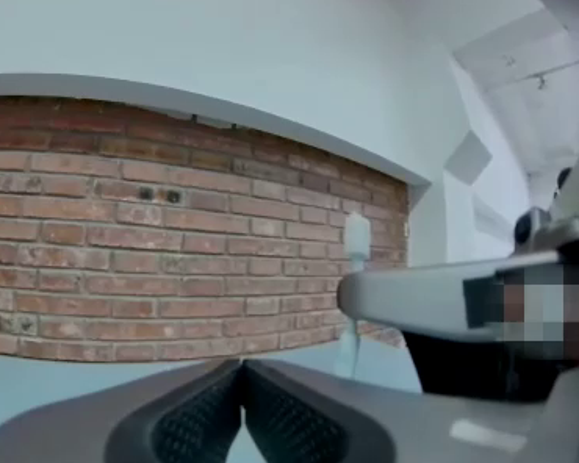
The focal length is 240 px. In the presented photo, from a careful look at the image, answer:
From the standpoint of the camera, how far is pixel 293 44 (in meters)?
0.630

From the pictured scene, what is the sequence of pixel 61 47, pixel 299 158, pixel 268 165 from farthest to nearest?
1. pixel 299 158
2. pixel 268 165
3. pixel 61 47

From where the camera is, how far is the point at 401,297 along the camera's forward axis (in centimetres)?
10.1

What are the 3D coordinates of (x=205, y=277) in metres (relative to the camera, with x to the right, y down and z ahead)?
(-0.210, 0.119, 0.566)

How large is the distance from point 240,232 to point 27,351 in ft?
2.069

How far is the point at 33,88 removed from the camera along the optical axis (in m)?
0.287

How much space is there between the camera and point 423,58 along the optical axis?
1.024 meters

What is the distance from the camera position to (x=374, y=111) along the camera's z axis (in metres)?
0.815

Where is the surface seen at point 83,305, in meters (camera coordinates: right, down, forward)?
(-0.459, 0.172, 0.392)

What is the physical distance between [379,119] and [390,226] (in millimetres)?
436

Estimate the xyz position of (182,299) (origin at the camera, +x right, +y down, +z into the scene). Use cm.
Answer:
(-26.0, 17.1, 52.7)

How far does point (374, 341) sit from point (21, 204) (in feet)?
3.722

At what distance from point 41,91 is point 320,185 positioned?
0.833 meters

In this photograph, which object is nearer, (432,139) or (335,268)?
(335,268)

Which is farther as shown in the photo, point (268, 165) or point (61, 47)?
point (268, 165)

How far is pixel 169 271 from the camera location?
0.515 meters

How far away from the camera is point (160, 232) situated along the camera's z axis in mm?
510

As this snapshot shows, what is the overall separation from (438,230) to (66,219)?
1.305 m

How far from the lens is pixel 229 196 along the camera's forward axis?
62.0cm

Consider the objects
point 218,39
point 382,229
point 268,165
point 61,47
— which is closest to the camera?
point 61,47

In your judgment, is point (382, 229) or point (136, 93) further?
point (382, 229)

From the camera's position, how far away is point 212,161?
59.7cm

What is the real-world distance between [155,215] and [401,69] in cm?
124.1
